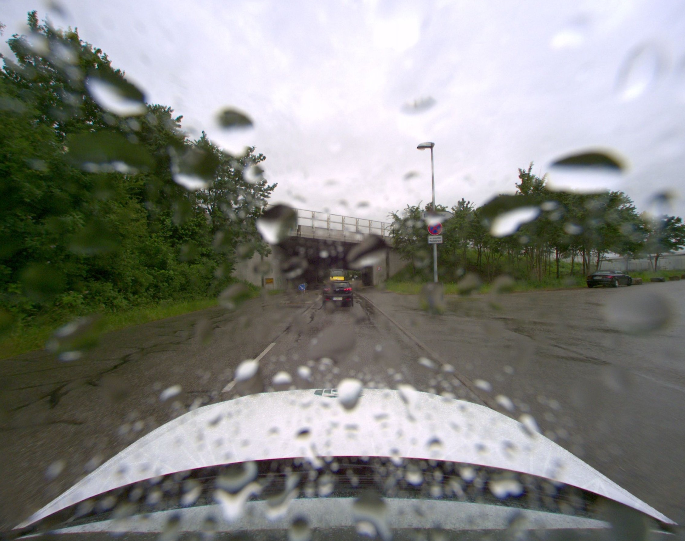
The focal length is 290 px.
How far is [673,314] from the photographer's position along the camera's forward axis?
10047mm

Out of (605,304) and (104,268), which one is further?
(605,304)

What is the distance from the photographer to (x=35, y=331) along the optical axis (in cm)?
674

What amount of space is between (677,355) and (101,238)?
14984 mm

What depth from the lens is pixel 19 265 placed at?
798 centimetres

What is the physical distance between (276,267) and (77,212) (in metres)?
32.4

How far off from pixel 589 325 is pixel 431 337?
5.02m

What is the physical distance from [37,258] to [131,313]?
3.55 m

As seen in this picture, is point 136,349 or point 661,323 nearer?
point 136,349

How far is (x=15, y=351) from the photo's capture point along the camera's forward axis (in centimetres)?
620

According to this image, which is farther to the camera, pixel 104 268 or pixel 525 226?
pixel 525 226

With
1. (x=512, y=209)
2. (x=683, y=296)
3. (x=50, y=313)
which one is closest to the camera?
(x=50, y=313)

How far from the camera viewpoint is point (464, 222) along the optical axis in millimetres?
34760

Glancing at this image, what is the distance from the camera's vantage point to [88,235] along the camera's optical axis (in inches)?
342

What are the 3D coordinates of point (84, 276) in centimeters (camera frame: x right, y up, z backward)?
(-886, -21, -983)

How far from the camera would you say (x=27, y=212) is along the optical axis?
8544 millimetres

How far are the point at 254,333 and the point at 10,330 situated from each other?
5338 millimetres

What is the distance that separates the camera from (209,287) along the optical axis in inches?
791

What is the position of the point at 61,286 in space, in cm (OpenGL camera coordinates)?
(-829, -46, -844)

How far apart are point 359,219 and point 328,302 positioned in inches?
1223

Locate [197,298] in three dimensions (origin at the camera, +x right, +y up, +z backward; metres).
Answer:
(-8.51, -1.66, -17.00)

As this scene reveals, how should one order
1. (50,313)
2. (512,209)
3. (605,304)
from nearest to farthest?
(50,313) < (605,304) < (512,209)

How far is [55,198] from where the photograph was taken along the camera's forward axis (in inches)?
363
